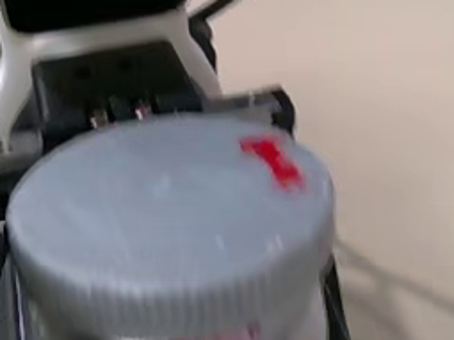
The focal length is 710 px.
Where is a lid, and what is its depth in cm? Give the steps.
Position in the image: (171, 219)
Edges: (9, 227), (332, 227)
Size in the image = 332 − 9 = 323 px
Real size ≈ 4.3 cm
Depth = focal length × real size / size in the image = 710 × 4.3 / 323 = 9.5 cm
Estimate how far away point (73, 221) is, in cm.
9.5
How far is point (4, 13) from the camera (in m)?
0.146
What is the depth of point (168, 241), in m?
0.089
